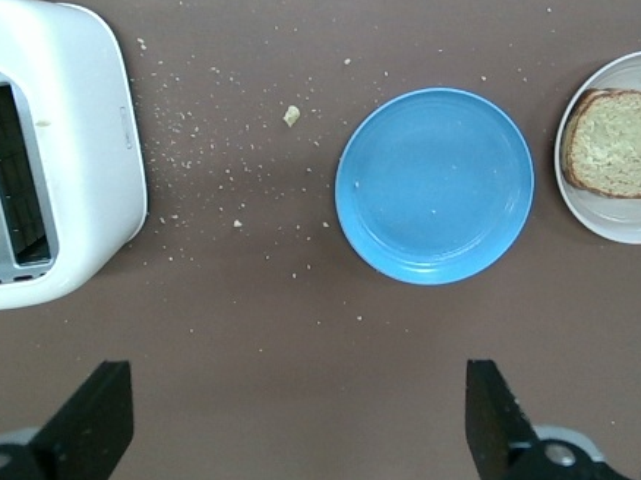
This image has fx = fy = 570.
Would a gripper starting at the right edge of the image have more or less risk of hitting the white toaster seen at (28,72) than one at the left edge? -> less
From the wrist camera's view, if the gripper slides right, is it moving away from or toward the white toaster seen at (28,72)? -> away from
